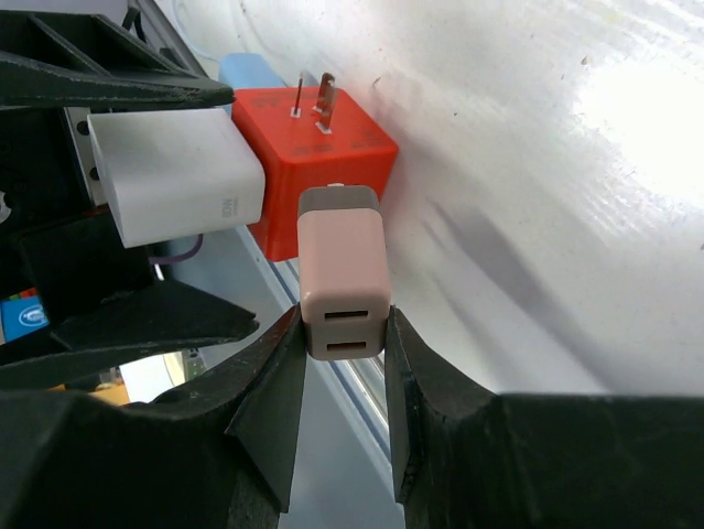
(1) If you stretched a string from the spot at (575,315) straight to the spot at (526,455), how long would it be (centimeters)? Number only.
Solution: 12.7
(2) What is the distance between the camera and the spot at (403,215) (centimeters)? Number only.
Solution: 20.7
(3) The spot at (627,388) from the spot at (441,236), distance (centimeters)? Number only.
Solution: 8.9
(4) How much distance separates the camera from the spot at (325,317) (centimeters)? Number only.
Solution: 12.6
(5) How much distance separates the camera from the spot at (441,236) (centimeters)? Number only.
Solution: 18.8
(6) How far off is the spot at (526,455) from whoever took this picture (centimeters)? Number only.
Solution: 3.1
